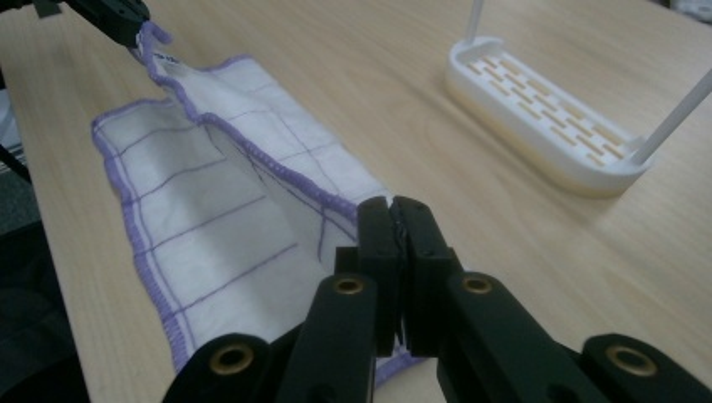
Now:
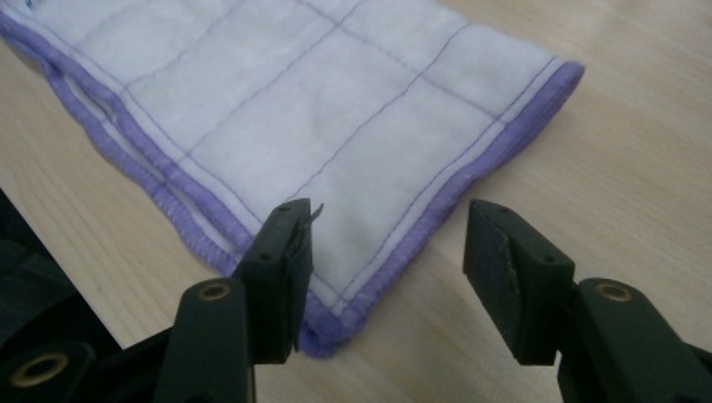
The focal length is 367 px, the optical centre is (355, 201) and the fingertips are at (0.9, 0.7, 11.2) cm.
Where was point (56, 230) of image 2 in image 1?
[86, 330]
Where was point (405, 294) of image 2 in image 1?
out of view
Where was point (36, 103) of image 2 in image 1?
[107, 221]
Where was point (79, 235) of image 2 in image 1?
[101, 339]
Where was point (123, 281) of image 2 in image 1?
[120, 386]
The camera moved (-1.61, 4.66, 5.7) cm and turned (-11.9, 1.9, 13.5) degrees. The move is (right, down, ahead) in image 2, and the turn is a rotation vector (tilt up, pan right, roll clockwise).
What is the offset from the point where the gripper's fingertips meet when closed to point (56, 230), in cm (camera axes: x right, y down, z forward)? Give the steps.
In image 1: (86, 330)
Lens distortion: small
With the camera's turn undone = (86, 330) rotated by (11.9, -1.9, -13.5) degrees = (113, 309)
Parallax in y = 309 - 230 = 79 px
Pixels from centre = 309 - 201 = 108 px
Depth = (focal length * move down - pixels from centre * move ahead) / parallax = (367 * 4.66 - 108 * 5.7) / 79 = (1710.22 - 615.6) / 79 = 1094.62 / 79 = 13.9 cm
Right of the camera ~ -11.5 cm
Down from the camera ~ 1.1 cm
From the fingertips = (right, down, depth) - fingertips = (-11.5, 1.1, 13.9) - (0.9, 0.7, 11.2) = (-12.4, 0.4, 2.7) cm
Between the fingers? no
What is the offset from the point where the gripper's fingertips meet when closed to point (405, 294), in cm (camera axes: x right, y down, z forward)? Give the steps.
In image 1: out of view, so can't triangulate
Estimated depth ~ 11.8 cm
Right of the camera = (x - centre x) * depth / focal length = (405 - 355) * 11.8 / 367 = 1.6 cm
Down from the camera = (y - centre y) * depth / focal length = (294 - 201) * 11.8 / 367 = 3.0 cm
From the fingertips = (right, down, depth) - fingertips = (1.6, 3.0, 11.8) - (0.9, 0.7, 11.2) = (0.7, 2.3, 0.6) cm
Between the fingers? no
